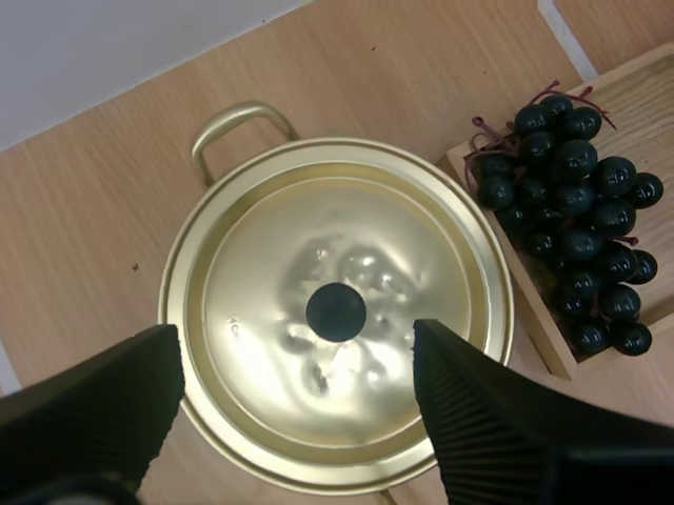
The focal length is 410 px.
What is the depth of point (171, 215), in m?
0.280
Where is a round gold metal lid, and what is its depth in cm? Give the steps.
Pixel: (314, 412)
Opposite edges: (229, 458), (432, 168)
Size in pixels = √((432 - 229)² + (458 - 168)²) = 354 px
Physical size ≈ 17.2 cm
Distance = focal length · physical size / size in pixels = 410 · 17.2 / 354 = 19.9 cm
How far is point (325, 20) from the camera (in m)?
0.297
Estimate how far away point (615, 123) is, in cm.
28.1
